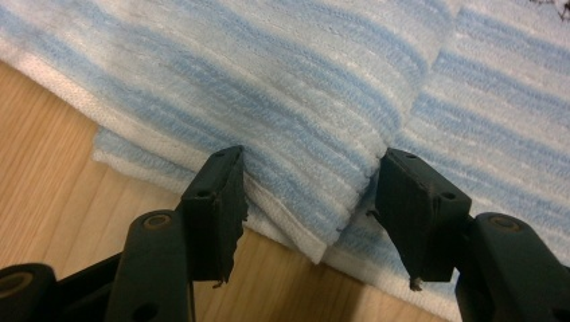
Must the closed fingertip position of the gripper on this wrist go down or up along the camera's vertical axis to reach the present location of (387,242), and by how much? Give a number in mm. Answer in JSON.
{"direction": "down", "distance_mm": 22}

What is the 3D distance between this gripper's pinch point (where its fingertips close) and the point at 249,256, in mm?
43

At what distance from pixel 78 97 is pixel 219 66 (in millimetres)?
52

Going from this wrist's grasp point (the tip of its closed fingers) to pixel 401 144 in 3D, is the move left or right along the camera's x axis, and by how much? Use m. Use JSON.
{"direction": "right", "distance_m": 0.034}

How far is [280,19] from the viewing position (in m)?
0.107

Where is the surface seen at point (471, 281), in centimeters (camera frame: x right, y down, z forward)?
(4.3, 2.8, 6.7)

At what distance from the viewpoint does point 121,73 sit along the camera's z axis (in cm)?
10.7

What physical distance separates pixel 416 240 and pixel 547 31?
11.7cm

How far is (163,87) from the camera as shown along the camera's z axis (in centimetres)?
10.7

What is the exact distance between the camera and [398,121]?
4.09 inches

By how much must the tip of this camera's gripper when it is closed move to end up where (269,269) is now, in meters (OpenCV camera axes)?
(-0.016, 0.038, 0.010)

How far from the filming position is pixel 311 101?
0.331 ft

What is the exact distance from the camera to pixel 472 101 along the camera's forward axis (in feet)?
0.359

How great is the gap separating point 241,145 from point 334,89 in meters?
0.038

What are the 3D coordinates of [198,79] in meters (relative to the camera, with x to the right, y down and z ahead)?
(-0.032, -0.030, 0.107)

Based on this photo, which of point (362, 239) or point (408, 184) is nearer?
point (408, 184)

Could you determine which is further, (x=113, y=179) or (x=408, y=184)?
(x=113, y=179)

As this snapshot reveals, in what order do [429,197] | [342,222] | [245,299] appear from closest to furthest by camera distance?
1. [429,197]
2. [342,222]
3. [245,299]

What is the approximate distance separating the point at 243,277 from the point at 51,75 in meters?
0.115

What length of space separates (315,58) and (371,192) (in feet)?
0.172

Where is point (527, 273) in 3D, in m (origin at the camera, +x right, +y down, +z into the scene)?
(0.045, 0.021, 0.054)

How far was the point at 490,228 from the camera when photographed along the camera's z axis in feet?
0.215

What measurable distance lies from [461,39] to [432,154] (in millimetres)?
47

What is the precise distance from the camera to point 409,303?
0.365 ft

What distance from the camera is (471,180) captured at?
10.7cm

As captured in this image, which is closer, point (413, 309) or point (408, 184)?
point (408, 184)

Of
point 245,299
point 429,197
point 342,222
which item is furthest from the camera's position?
point 245,299
